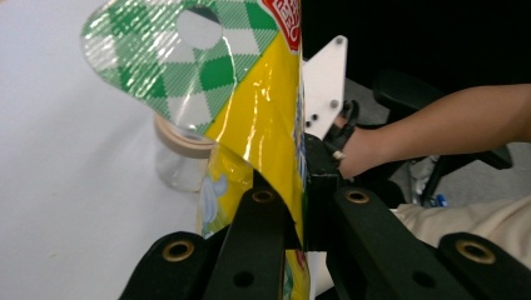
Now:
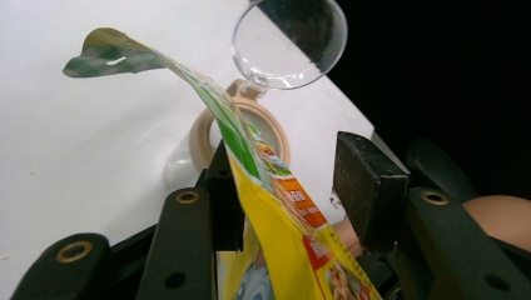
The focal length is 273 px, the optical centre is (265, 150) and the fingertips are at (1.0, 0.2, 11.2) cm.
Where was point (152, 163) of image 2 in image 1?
[144, 162]
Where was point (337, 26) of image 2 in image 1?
out of view
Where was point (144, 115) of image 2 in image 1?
[127, 129]
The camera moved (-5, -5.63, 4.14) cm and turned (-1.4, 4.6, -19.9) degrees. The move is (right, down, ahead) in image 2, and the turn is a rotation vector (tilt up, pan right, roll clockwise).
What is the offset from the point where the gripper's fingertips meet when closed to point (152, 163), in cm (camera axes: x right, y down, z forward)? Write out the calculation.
In image 1: (144, 162)
Lens distortion: small
Corrected for the turn = (144, 162) rotated by (1.4, -4.6, 19.9) degrees = (122, 108)
Parallax in y = 108 - 163 = -55 px
Pixels from centre = 108 - 150 = -42 px
Depth = (focal length * move down - pixels from centre * move ahead) / parallax = (273 * (-5.63) - (-42) * 4.14) / (-55) = (-1536.99 - (-173.88)) / (-55) = -1363.11 / (-55) = 24.8 cm
Right of the camera = (x - centre x) * depth / focal length = (152 - 265) * 24.8 / 273 = -10.3 cm
Down from the camera = (y - centre y) * depth / focal length = (163 - 150) * 24.8 / 273 = 1.2 cm
Offset = (right, down, depth) - fingertips = (-10.3, 1.2, 24.8) - (1.0, 0.2, 11.2) = (-11.3, 1.0, 13.6) cm
If I closed now, would that point be between the fingertips? no
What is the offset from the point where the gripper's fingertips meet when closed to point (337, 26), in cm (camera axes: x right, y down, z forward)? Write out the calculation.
In image 1: out of view, so can't triangulate
Depth by eye ≈ 18.6 cm
Right of the camera = (x - centre x) * depth / focal length = (337 - 265) * 18.6 / 273 = 4.9 cm
Down from the camera = (y - centre y) * depth / focal length = (26 - 150) * 18.6 / 273 = -8.4 cm
Offset = (right, down, depth) - fingertips = (4.9, -8.4, 18.6) - (1.0, 0.2, 11.2) = (3.9, -8.6, 7.4) cm
If I closed now, would that point be between the fingertips? no
